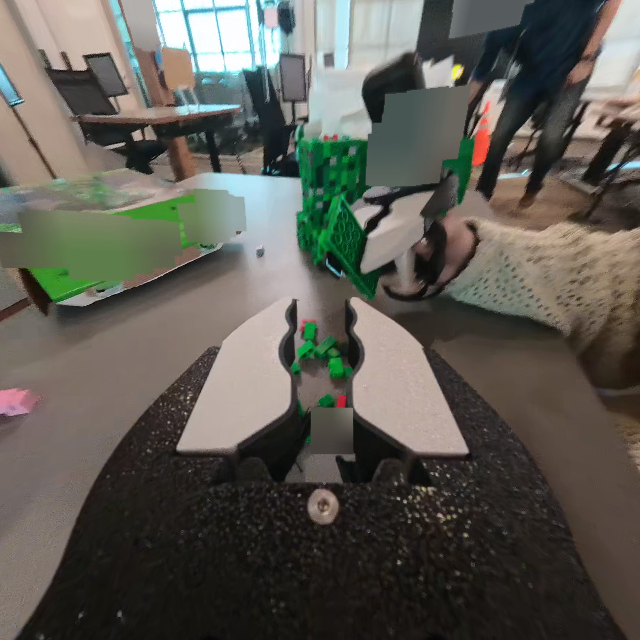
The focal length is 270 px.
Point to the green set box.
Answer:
(104, 214)

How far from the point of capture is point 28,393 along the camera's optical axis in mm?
211

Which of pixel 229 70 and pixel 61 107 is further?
pixel 229 70

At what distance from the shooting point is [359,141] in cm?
31.6

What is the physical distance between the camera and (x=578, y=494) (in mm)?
167

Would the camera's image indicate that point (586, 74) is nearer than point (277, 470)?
No

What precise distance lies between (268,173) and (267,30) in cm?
406.7

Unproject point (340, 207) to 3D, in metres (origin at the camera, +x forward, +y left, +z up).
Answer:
(0.154, -0.012, 0.064)

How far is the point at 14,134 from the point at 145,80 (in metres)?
1.47

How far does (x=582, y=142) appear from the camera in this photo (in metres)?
3.89

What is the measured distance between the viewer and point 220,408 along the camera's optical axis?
0.07 meters

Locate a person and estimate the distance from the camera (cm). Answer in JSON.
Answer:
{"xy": [536, 86], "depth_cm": 203.5}

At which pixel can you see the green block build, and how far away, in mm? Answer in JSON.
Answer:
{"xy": [329, 166], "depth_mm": 321}

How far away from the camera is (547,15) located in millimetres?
1746

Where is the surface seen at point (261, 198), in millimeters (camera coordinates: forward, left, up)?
(615, 135, 279)

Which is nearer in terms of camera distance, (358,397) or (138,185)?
(358,397)

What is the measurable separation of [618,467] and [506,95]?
3114 mm

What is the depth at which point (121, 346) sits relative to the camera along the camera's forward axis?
265mm

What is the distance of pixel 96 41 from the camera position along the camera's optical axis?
3287 mm

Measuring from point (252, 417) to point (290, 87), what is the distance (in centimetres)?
298.4
